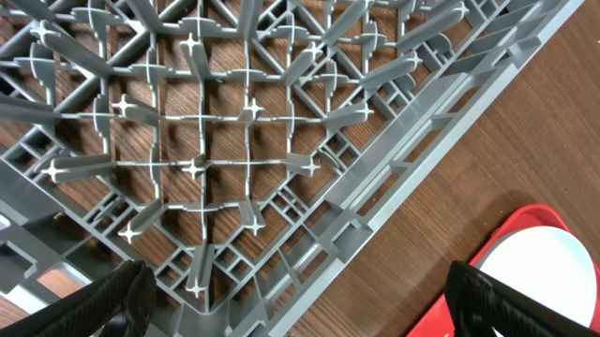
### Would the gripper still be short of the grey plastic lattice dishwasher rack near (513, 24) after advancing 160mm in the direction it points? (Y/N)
Y.

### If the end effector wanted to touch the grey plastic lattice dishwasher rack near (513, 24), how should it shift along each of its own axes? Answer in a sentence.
It's 197mm to the right, 70mm up and 237mm forward.

